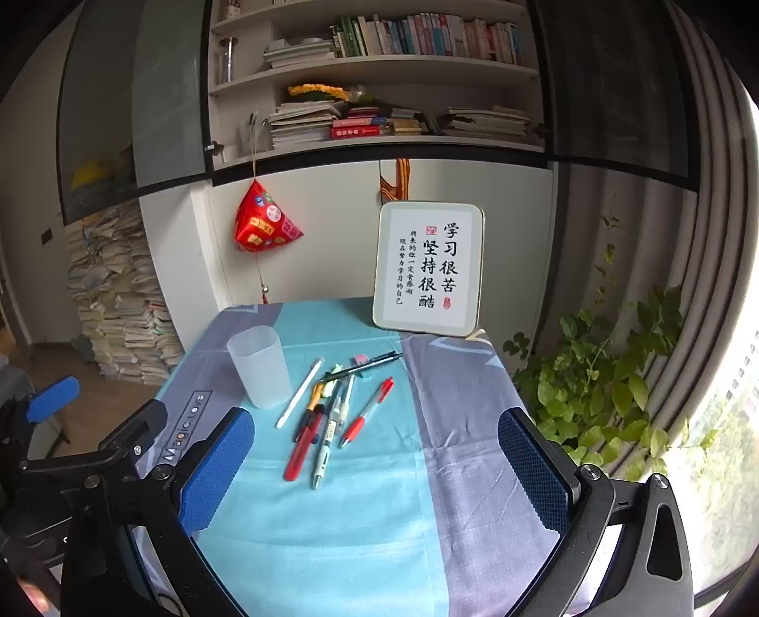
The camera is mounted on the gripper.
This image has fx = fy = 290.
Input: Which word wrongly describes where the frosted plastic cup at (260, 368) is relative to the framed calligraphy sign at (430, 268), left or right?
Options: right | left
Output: right
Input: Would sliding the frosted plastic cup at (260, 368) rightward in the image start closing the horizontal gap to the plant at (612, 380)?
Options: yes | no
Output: yes
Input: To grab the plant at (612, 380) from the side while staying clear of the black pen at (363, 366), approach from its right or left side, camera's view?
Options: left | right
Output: right
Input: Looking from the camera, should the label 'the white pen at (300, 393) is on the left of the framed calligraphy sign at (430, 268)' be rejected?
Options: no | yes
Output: no
